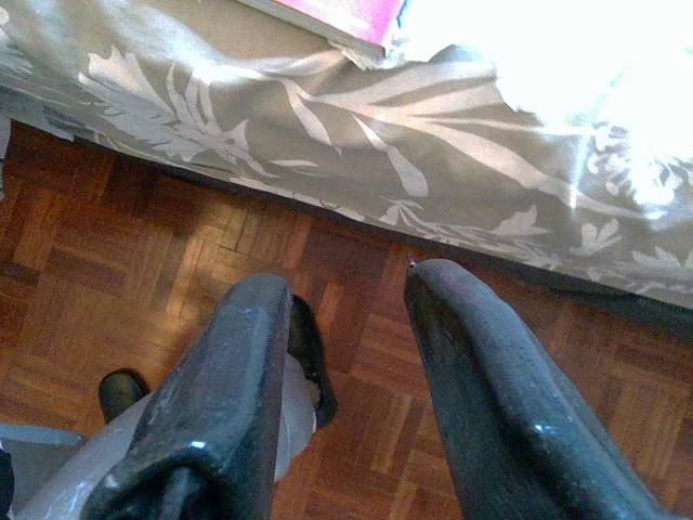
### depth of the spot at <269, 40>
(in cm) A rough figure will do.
Around 24 cm

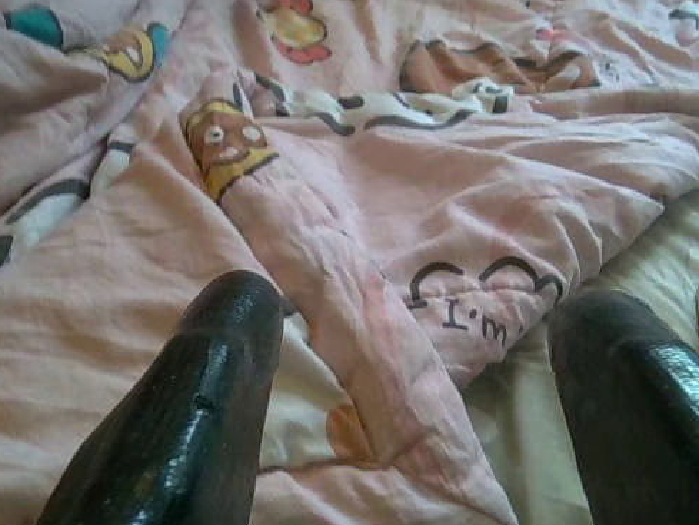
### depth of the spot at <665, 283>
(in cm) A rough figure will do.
Around 35 cm

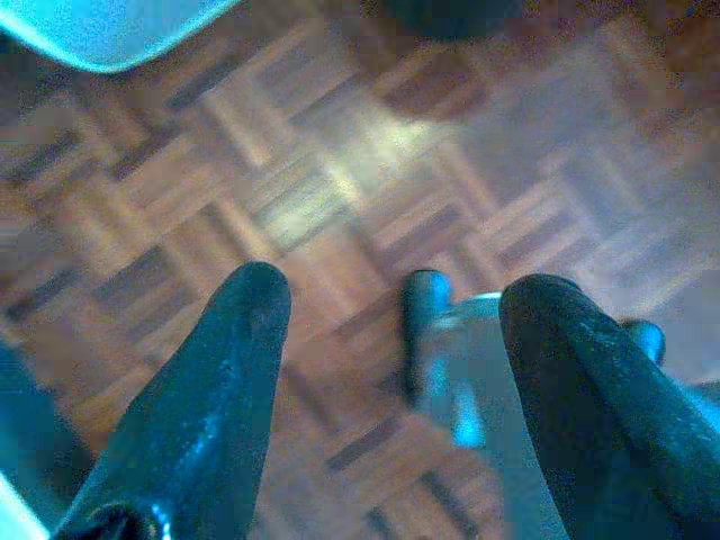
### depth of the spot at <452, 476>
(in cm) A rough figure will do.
Around 65 cm

